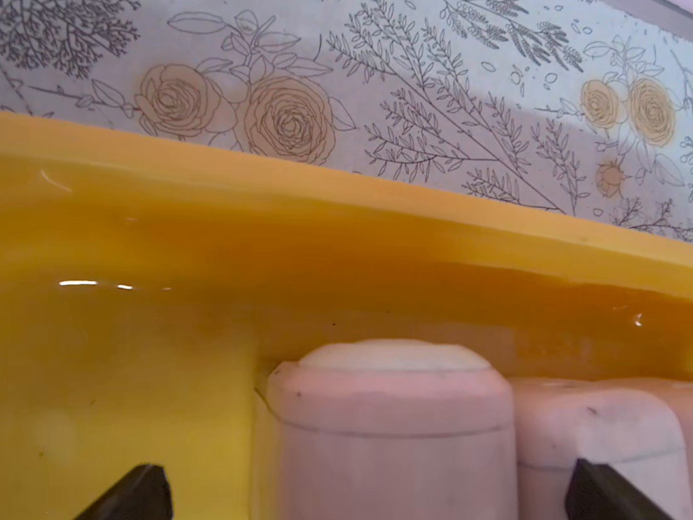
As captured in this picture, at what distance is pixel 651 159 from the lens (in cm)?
23.6

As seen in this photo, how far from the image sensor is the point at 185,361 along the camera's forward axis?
15.0 centimetres

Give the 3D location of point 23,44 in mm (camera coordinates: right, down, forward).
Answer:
(-108, -68, 148)

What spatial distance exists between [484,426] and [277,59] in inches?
5.84

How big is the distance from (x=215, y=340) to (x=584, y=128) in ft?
0.687

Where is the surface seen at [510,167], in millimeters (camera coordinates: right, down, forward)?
(81, -43, 205)

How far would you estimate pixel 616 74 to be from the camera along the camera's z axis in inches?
9.23

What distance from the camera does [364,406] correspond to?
91 mm

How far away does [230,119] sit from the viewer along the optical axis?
166 millimetres

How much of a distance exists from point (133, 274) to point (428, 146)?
0.129 metres

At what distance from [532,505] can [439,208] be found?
0.070m

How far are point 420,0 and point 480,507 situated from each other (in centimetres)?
19.6

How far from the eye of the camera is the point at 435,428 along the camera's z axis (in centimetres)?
9.1

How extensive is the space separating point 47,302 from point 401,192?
0.116 metres

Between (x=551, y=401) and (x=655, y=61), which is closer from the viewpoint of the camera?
(x=551, y=401)

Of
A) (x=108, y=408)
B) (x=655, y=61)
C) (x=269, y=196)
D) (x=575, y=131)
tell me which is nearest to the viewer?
(x=269, y=196)

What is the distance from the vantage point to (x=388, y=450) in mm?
89

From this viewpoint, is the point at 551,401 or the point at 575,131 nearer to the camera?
the point at 551,401

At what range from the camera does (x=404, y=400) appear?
9.2cm

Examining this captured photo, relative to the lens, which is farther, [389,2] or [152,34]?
[389,2]

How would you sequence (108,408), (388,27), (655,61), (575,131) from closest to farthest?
(108,408)
(388,27)
(575,131)
(655,61)

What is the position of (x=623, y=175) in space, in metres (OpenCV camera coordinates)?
(0.153, -0.044, 0.228)

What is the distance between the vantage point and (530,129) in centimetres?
21.2
